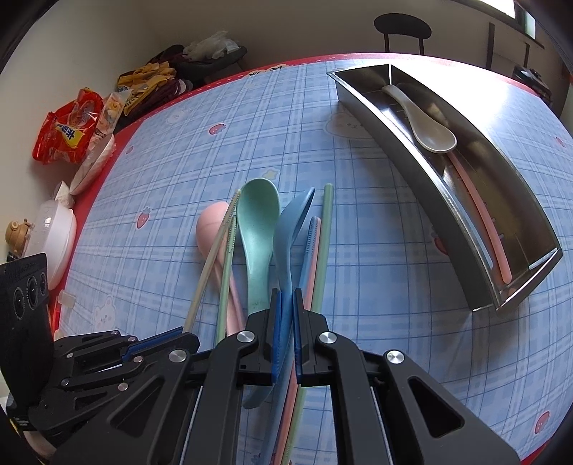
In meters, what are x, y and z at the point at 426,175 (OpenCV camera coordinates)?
(0.091, -0.041, 0.117)

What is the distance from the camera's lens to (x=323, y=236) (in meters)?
0.157

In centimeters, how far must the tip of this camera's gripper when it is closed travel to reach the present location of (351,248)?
5.9

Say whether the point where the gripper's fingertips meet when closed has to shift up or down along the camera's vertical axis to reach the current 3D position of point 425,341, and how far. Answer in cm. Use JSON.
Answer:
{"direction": "down", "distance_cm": 3.0}

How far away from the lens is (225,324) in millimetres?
141

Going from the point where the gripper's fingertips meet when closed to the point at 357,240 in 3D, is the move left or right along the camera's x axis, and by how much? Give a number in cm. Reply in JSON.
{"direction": "right", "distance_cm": 5.1}

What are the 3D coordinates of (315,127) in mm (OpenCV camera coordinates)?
(33, -122, 220)

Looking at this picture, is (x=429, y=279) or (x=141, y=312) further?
(x=141, y=312)

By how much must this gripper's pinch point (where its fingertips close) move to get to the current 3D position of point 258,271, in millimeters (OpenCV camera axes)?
(-19, -14, 18)

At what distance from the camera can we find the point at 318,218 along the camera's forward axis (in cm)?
16.3

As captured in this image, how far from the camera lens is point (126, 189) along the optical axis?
11.50 inches

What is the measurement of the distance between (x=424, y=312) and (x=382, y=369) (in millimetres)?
79

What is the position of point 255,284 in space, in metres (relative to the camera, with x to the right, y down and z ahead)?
(-0.019, 0.031, 0.141)

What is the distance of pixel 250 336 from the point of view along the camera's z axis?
7.9 cm

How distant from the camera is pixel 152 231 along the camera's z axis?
221 mm

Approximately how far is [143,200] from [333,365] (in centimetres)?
29.9

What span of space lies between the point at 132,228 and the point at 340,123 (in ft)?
0.932

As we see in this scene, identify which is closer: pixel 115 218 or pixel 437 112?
pixel 437 112

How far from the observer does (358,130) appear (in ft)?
0.661

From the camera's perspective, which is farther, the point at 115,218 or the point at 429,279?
the point at 115,218

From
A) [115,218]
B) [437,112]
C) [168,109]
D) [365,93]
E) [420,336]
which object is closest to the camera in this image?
[420,336]

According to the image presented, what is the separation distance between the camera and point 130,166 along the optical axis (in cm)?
32.8

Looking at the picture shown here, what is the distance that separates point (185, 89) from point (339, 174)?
763 mm

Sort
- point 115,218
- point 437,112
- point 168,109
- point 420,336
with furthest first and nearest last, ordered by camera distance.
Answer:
point 168,109
point 115,218
point 437,112
point 420,336

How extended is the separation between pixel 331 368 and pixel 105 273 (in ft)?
0.989

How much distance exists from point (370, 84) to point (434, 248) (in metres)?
0.221

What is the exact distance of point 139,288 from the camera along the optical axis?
0.191m
